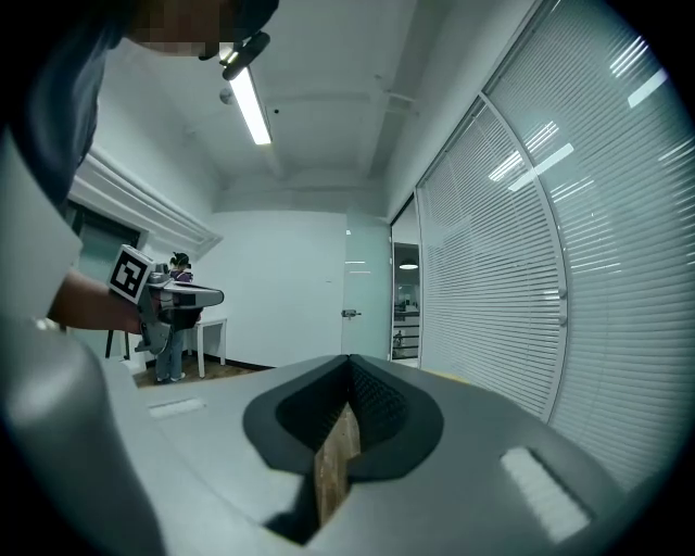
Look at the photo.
Can you tell me whether the surface at x=267, y=267 or the surface at x=449, y=245 is closer to the camera?
The surface at x=449, y=245
how far apart the surface at x=267, y=267 and the surface at x=397, y=181
Roughly is fine.
2.2m
Tell me how far into the scene the surface at x=397, y=181 sits, measured from the camera. Roughly is fine.
2.0m
Need depth of the surface at x=409, y=222 from the camera. Roughly is fine.
2.7m
